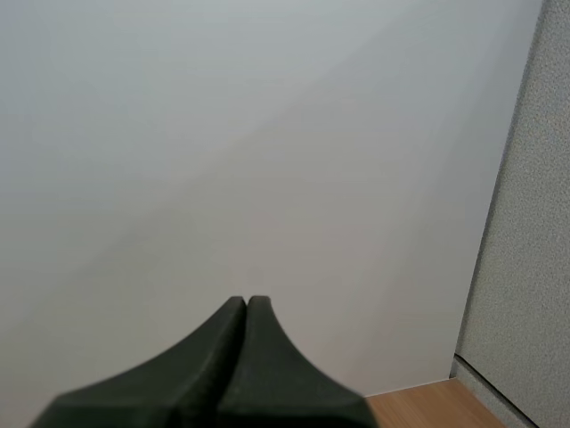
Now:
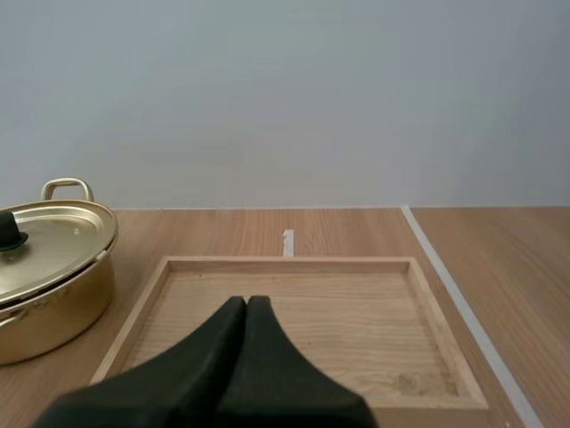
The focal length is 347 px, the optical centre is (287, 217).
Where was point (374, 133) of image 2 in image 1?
hidden
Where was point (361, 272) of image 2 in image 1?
out of view
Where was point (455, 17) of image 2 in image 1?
[324, 261]
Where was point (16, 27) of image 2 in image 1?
out of view
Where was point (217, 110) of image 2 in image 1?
[94, 348]
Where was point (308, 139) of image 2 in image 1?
hidden
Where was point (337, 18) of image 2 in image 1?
[218, 266]
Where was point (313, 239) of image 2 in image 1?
out of view
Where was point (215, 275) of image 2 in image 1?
out of view
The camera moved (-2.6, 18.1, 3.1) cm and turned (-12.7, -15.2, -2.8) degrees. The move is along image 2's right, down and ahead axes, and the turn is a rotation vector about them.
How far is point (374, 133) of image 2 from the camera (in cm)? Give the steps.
Same point in image 1: hidden, so can't triangulate
Estimated depth ≈ 44.0 cm
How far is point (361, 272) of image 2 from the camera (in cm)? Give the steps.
Same point in image 1: out of view, so can't triangulate
Estimated depth ≈ 35.3 cm
